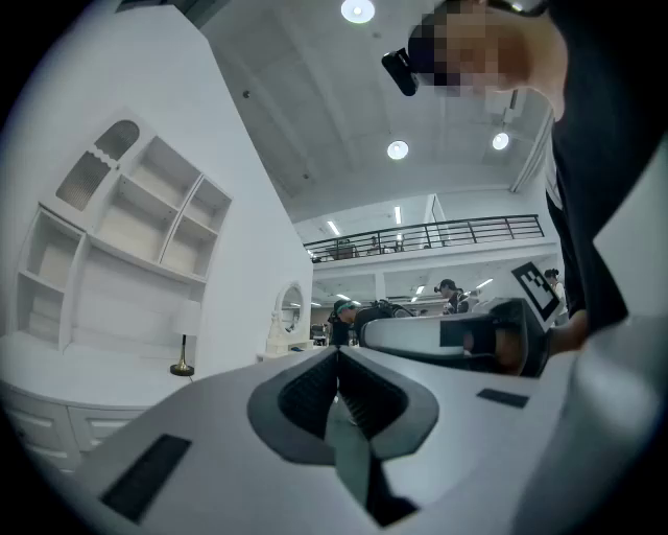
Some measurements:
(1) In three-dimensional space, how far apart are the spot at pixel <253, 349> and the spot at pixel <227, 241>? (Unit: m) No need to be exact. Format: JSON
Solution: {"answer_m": 1.0}
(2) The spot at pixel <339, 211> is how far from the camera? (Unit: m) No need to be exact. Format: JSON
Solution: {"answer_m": 5.4}
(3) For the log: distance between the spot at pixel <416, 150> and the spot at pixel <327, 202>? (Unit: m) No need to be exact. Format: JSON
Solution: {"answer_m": 3.3}
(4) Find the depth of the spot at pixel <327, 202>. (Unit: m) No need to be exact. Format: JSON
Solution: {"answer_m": 5.1}
